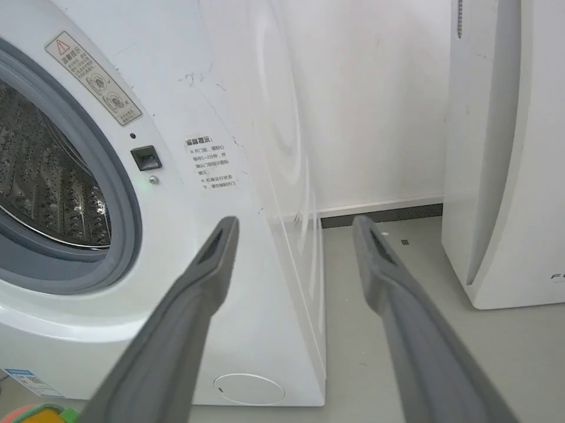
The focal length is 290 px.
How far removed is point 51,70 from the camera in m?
0.236

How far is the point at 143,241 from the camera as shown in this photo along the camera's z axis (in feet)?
1.092

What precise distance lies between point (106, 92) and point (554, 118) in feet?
1.593

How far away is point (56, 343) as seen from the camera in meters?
0.448

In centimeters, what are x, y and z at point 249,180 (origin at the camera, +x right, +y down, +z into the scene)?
(-2.8, -2.7, 24.9)

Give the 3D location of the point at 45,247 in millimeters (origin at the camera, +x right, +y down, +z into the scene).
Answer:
(-375, 56, 461)

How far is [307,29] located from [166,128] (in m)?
0.527

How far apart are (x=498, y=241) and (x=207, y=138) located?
471mm

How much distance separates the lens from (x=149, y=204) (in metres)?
0.302

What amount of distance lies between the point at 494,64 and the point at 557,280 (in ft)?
1.321

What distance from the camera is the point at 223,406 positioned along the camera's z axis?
534mm

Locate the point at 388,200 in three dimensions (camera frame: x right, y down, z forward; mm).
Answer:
(305, -34, 823)

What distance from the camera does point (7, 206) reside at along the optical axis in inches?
18.35

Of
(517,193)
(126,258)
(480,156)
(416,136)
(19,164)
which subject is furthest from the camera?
(416,136)

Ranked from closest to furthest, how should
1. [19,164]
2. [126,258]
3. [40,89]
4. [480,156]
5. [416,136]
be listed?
[40,89], [126,258], [480,156], [19,164], [416,136]

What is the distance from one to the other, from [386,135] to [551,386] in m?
0.580

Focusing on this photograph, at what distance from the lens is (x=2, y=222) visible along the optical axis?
445 millimetres

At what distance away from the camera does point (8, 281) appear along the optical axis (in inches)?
16.00

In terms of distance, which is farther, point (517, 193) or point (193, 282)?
point (517, 193)

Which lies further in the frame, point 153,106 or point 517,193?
point 517,193

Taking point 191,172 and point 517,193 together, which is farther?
point 517,193

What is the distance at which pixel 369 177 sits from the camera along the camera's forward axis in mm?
793

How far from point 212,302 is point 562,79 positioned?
44.7 centimetres
